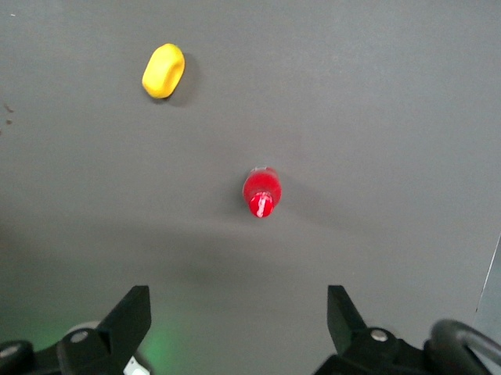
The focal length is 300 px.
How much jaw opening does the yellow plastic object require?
50 mm
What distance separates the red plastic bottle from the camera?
352 mm
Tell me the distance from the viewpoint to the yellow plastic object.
436 mm
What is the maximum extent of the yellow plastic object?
82 mm
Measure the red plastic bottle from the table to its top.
188 mm
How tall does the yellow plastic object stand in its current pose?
47 mm
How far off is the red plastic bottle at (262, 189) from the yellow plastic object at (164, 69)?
238 mm
